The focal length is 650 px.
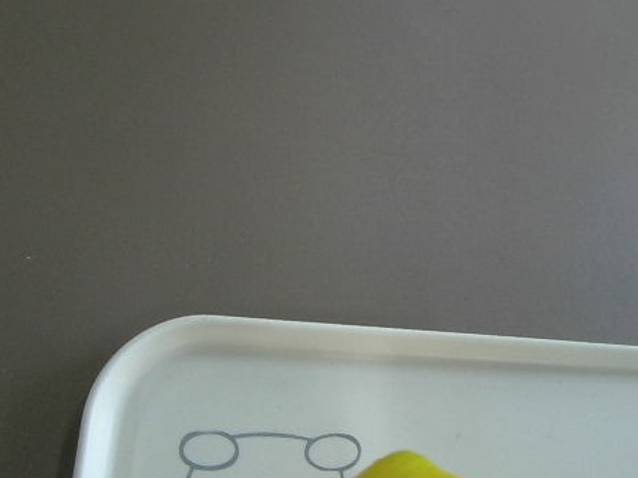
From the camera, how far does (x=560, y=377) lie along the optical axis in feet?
0.82

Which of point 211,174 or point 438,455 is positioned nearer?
point 438,455

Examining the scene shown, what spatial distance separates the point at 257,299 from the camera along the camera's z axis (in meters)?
0.24

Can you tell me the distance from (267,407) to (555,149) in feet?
0.58

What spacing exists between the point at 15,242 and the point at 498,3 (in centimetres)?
24.3

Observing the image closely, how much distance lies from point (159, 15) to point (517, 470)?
0.23 meters

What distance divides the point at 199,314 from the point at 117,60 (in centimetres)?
10.6

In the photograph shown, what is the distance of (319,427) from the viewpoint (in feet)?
0.73

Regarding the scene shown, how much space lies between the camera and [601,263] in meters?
0.28

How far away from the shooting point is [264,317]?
235 mm

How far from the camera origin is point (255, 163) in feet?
0.84

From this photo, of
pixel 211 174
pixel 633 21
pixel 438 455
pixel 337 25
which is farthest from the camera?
pixel 633 21

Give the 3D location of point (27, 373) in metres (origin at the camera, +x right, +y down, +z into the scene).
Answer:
(-0.092, 0.042, 0.211)

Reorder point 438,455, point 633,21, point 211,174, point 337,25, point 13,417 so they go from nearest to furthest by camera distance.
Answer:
point 13,417 → point 438,455 → point 211,174 → point 337,25 → point 633,21

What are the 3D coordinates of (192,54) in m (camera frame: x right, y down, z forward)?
(-0.051, -0.075, 0.267)

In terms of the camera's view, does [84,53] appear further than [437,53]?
No

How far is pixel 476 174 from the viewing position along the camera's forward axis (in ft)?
0.91

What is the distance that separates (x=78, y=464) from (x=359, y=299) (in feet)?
0.36

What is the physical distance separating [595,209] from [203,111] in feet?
0.58

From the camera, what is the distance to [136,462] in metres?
0.21

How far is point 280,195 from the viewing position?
25.3cm

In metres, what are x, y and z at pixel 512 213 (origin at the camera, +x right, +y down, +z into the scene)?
(0.084, -0.011, 0.275)

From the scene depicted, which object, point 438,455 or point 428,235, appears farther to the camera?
point 428,235
